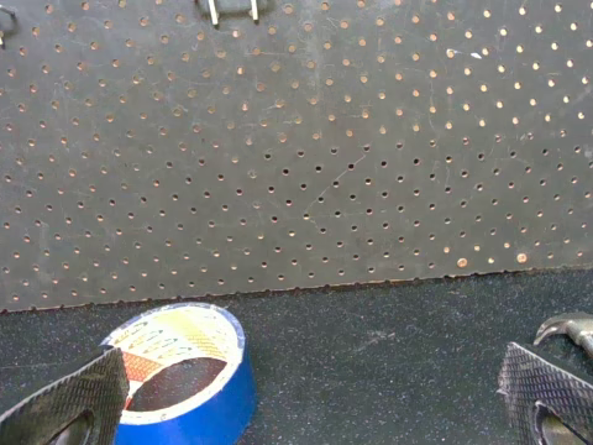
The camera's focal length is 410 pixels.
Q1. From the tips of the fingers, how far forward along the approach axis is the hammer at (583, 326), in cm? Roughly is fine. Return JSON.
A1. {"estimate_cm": 14}

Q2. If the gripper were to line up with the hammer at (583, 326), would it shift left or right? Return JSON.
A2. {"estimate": "right"}

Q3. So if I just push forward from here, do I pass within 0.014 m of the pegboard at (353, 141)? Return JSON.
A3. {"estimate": false}

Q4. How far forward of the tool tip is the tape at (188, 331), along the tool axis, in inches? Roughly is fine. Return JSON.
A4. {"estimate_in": 5}

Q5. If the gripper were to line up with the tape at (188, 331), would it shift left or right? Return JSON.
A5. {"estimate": "left"}

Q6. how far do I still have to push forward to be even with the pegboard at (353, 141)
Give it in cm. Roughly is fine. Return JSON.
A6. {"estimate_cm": 23}

